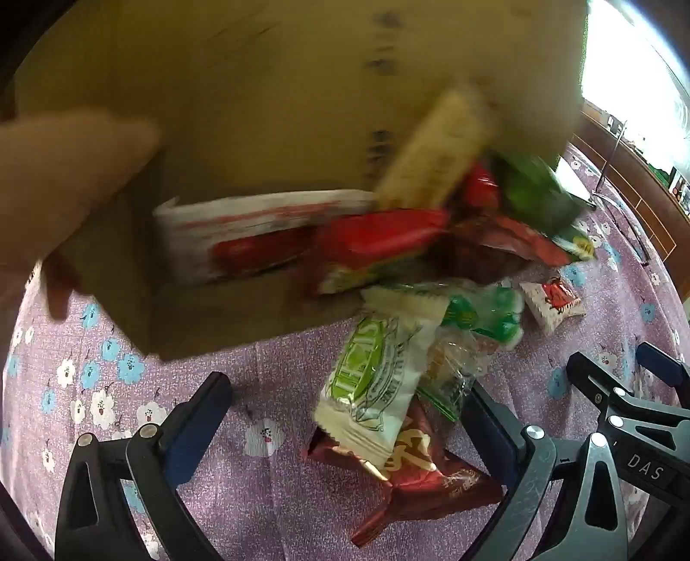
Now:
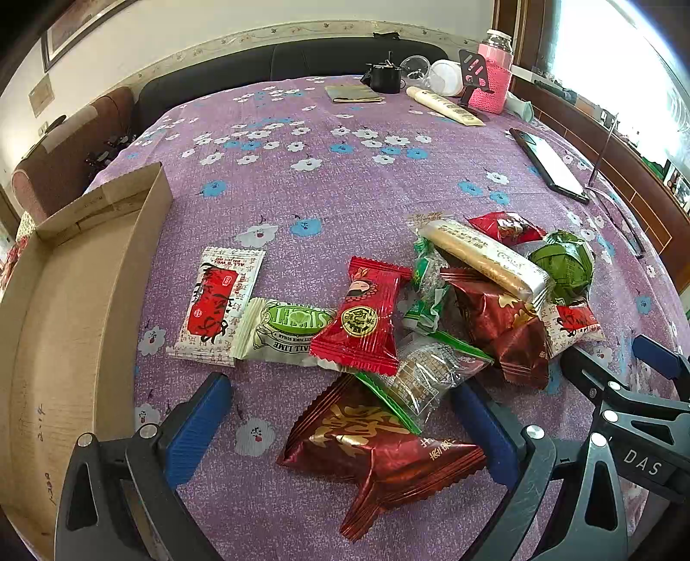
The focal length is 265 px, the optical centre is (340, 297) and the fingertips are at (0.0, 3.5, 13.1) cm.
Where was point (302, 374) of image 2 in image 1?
[313, 375]
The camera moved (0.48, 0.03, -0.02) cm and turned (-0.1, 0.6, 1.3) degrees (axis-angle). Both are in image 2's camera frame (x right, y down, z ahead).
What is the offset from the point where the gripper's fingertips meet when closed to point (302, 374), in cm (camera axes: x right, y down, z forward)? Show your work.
Same point in image 1: (313, 375)
Lens distortion: too large to triangulate
Depth ≈ 11.6 cm
Right of the camera = (x − centre x) × depth / focal length = (302 − 340) × 11.6 / 265 = -1.7 cm
Down from the camera = (y − centre y) × depth / focal length = (374 − 297) × 11.6 / 265 = 3.4 cm
Offset = (right, down, depth) − fingertips = (-1.7, 3.4, 11.6) − (0.0, 3.5, 13.1) = (-1.7, -0.1, -1.5) cm
Would closing now pinch that exact spot? yes
